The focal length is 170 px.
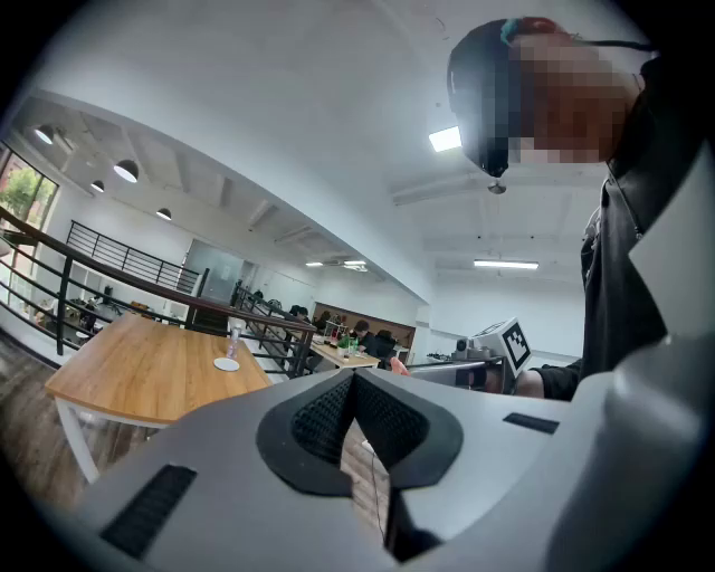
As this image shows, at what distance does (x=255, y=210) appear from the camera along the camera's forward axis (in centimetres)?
422.0

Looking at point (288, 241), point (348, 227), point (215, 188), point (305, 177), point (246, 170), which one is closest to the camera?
point (246, 170)

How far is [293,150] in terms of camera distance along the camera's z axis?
1305mm

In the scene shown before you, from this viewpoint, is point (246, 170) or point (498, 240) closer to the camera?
point (246, 170)

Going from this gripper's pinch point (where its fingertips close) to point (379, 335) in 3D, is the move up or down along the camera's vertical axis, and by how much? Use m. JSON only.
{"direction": "down", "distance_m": 0.700}

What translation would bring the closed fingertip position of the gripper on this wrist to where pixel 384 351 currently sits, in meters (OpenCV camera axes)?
(0.449, 0.884, 2.298)

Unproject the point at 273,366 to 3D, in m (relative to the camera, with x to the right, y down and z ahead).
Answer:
(-1.175, 1.143, 2.196)

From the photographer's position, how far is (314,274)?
262.01 inches

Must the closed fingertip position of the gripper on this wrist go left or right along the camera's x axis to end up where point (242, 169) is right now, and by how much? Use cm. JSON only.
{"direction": "left", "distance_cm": 87.3}

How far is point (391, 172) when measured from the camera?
2.033m

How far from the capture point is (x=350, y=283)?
18.901 feet

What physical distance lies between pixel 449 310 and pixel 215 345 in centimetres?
404.5

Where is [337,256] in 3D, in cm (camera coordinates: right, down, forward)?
(-51.3, -101.9, 528.7)

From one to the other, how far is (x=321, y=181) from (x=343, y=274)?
14.819 feet

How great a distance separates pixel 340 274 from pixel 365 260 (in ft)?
13.078

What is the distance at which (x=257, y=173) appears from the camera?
1.104m

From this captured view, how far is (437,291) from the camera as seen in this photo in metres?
3.838

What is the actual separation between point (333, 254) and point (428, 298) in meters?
3.244

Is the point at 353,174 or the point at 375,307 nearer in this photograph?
the point at 353,174

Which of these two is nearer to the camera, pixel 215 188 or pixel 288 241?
pixel 215 188

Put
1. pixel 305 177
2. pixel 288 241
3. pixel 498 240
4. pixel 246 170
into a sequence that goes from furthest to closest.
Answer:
pixel 288 241
pixel 498 240
pixel 305 177
pixel 246 170

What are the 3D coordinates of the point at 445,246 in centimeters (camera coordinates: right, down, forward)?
(182.6, -84.7, 310.5)

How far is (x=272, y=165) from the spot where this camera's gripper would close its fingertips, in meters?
1.699

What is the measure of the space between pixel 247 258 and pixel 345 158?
5.082 metres

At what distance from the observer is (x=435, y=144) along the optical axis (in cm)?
92.9

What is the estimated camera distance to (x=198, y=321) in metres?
3.587

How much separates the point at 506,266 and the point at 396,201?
2110 millimetres
